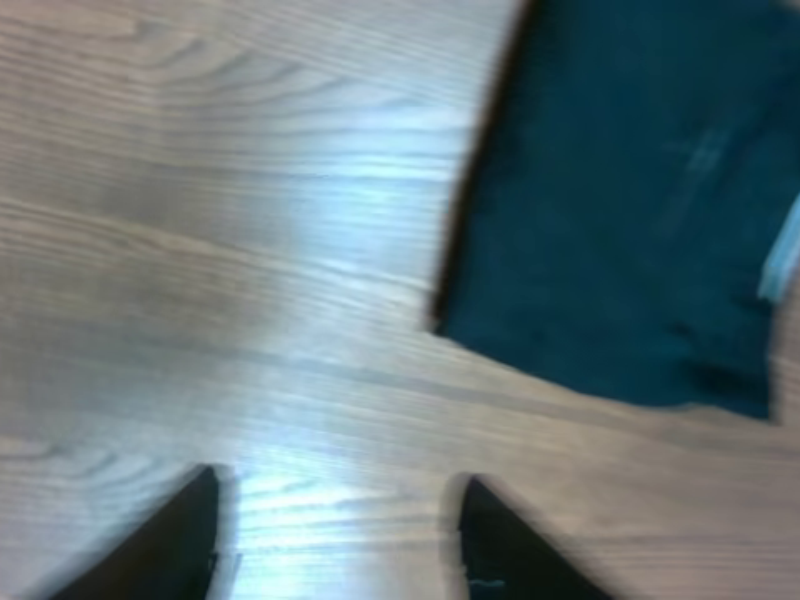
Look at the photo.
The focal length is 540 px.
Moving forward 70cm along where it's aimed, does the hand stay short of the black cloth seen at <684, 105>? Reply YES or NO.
NO.
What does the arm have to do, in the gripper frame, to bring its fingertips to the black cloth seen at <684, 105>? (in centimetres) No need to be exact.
right by 24; up by 3; forward by 33
